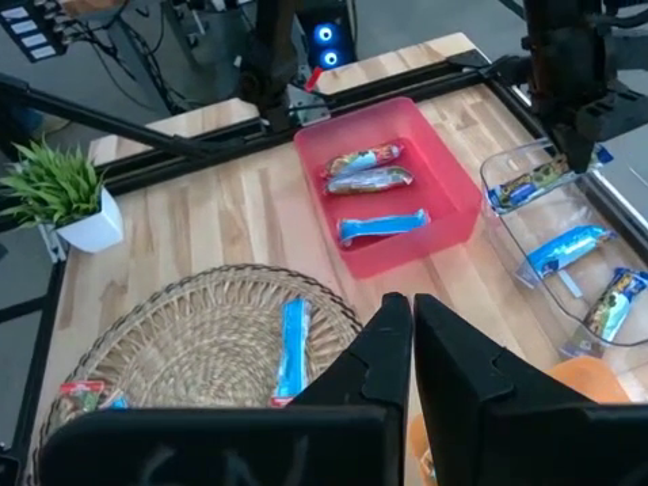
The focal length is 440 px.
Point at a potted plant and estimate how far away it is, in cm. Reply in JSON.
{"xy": [56, 182], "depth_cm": 55.7}
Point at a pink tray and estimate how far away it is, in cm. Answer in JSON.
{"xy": [441, 192], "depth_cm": 62.4}
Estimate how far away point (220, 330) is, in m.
0.53
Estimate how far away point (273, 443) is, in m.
0.03
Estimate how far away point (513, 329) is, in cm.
48.3
